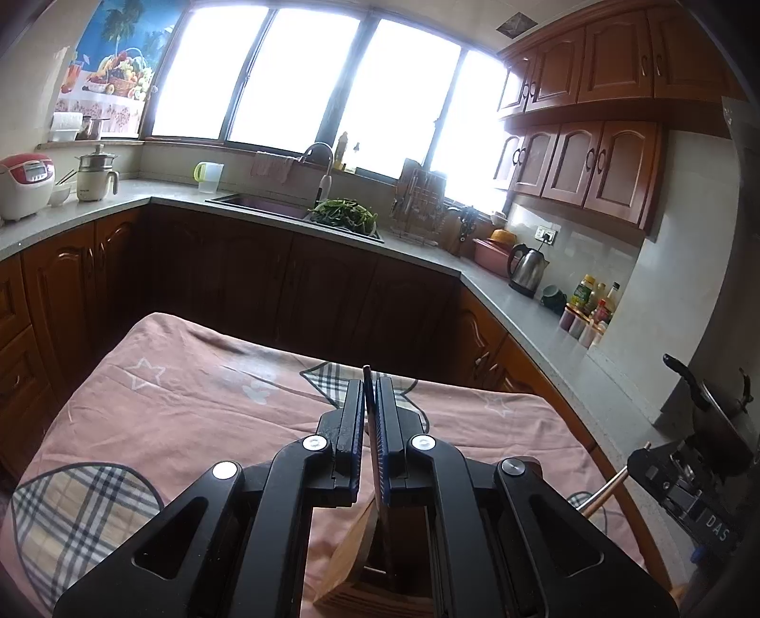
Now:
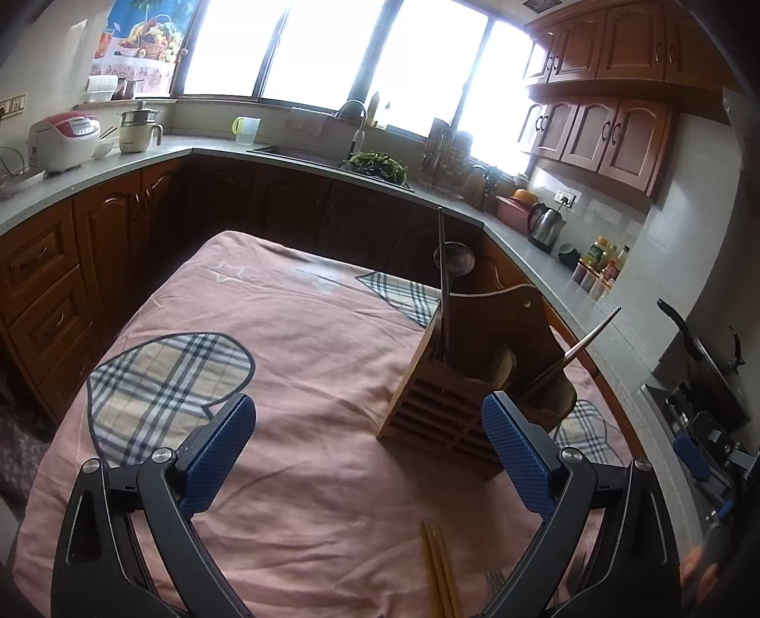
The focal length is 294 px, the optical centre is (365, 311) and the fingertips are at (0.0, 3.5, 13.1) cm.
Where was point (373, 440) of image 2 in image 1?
[308, 607]
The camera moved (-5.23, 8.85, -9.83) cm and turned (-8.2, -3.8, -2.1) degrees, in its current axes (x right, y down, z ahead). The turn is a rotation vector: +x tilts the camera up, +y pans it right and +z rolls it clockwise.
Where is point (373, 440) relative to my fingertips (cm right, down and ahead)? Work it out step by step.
Same point in image 1: (308, 607)
Lens distortion: too large to triangulate
Estimated depth ≈ 27.3 cm
Right of the camera ≈ 0.7 cm
Down from the camera ≈ 12.8 cm
Offset = (right, down, depth) − fingertips = (0.7, 12.8, 27.3) − (0.0, 3.5, 13.1) = (0.7, 9.3, 14.2) cm
Is that point where the fingertips would close? no
